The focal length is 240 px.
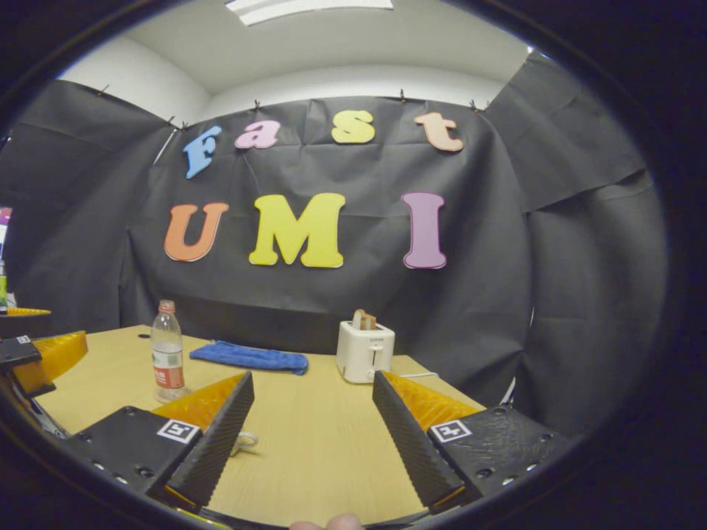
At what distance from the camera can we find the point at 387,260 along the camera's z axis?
2.513 feet

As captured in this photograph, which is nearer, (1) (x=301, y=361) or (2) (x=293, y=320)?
(1) (x=301, y=361)

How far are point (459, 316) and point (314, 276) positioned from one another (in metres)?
0.523

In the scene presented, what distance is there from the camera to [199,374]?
0.434 metres

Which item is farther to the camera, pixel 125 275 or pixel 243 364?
pixel 125 275

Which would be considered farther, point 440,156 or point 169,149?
point 169,149

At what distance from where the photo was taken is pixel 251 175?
0.878 m

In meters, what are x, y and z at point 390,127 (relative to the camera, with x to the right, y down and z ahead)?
(0.203, -0.722, 0.908)

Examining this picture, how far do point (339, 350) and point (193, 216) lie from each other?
0.880m

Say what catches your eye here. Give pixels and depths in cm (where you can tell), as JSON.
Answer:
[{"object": "teapot", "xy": [244, 442], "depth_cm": 22.4}, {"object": "water bottle", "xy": [168, 360]}, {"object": "blue cloth", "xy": [249, 356], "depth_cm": 59.0}]

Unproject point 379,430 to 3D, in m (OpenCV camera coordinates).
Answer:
(0.062, 0.327, 0.313)

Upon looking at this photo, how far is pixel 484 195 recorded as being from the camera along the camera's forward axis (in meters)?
0.770

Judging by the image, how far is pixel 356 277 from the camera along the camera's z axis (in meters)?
0.770

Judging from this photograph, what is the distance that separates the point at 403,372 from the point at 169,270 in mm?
1003

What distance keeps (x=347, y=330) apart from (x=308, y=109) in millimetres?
1204

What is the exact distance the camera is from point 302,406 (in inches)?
15.18

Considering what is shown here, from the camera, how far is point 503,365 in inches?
26.10

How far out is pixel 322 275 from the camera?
780mm
